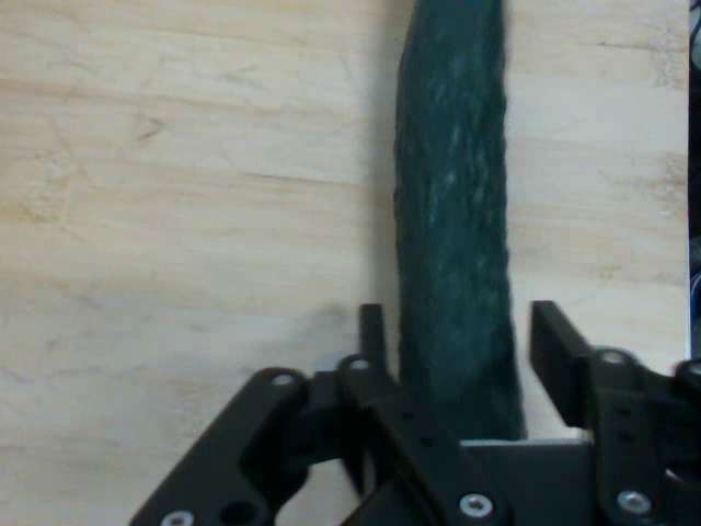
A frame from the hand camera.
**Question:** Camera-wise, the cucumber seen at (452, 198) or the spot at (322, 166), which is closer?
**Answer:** The cucumber seen at (452, 198)

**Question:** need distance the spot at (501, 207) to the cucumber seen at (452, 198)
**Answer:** 1.7 centimetres

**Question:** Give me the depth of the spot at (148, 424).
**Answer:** 21.1 centimetres

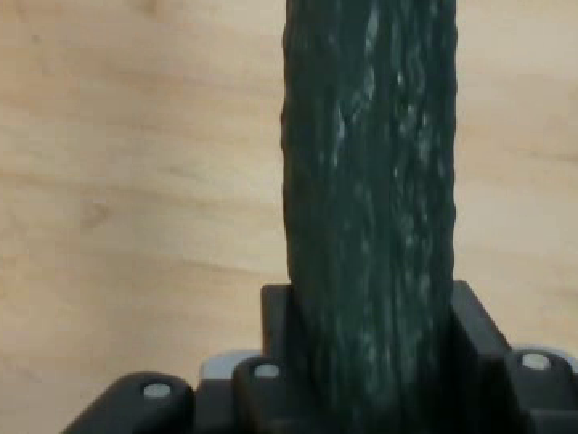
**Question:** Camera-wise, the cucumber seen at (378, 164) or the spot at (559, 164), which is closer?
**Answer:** The cucumber seen at (378, 164)

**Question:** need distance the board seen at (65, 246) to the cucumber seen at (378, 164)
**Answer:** 19.9 centimetres

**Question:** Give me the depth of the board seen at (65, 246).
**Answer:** 34.6 centimetres

